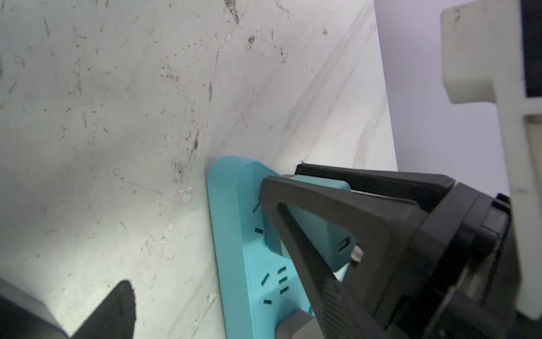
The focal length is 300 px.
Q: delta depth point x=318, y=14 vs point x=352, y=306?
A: about 236 mm
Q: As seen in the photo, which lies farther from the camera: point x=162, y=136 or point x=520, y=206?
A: point x=162, y=136
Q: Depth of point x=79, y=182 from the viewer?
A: about 133 mm
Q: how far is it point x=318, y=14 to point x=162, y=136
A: about 244 mm
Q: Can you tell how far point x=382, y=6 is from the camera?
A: about 523 mm
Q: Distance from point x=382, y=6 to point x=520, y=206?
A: about 518 mm
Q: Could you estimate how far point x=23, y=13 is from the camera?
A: about 110 mm
